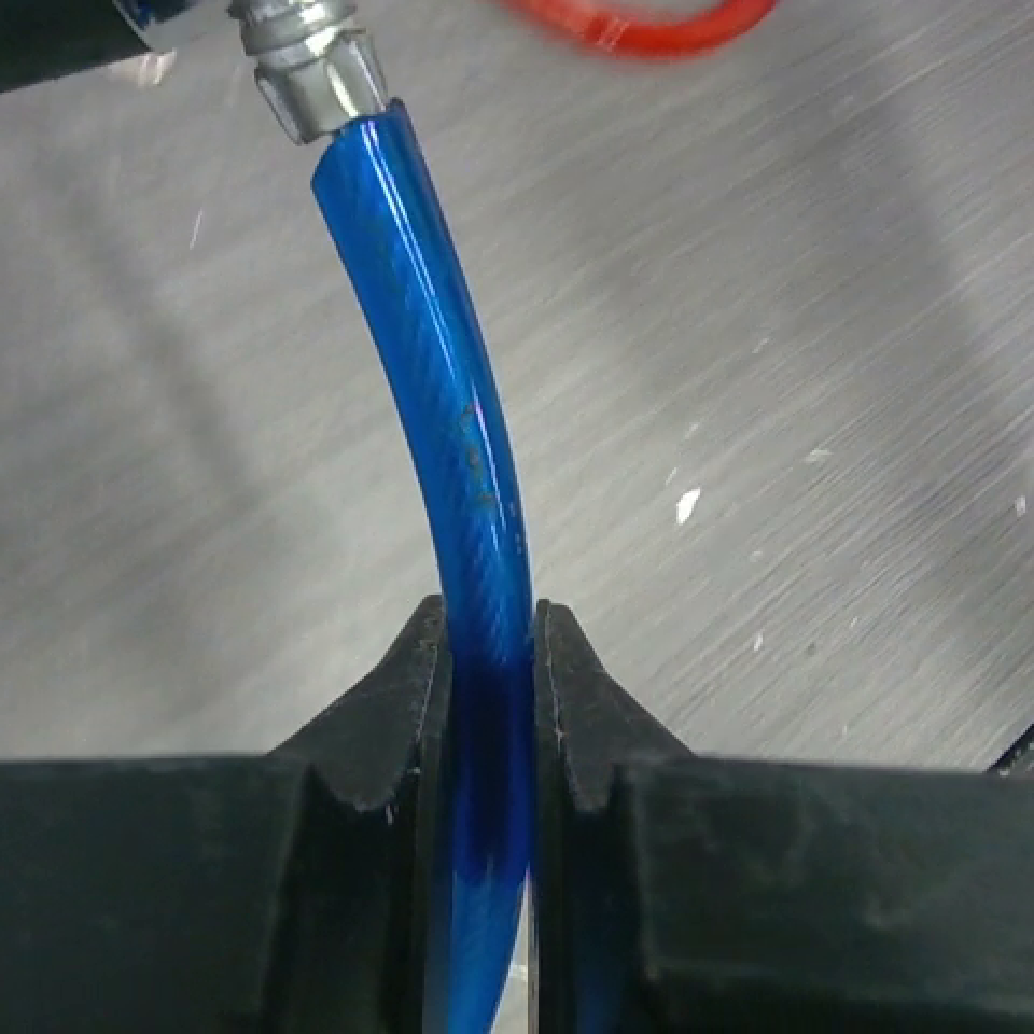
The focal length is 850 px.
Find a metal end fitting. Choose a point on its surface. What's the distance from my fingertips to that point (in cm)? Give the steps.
Where the fingertips would meet: at (487, 617), depth ~ 14.9 cm
Metal end fitting: at (319, 76), depth ~ 7.7 cm
Forward = object depth - fingertip depth = 7.7 - 14.9 = -7.2 cm
Right of the fingertips ~ -1.4 cm
Down from the fingertips ~ -5.8 cm
Straight-line distance = sqrt(forward**2 + right**2 + down**2) = sqrt((-7.2)**2 + (-1.4)**2 + (-5.8)**2) = 9.4 cm
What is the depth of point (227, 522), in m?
0.243
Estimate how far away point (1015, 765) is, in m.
0.390
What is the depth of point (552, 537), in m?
0.285
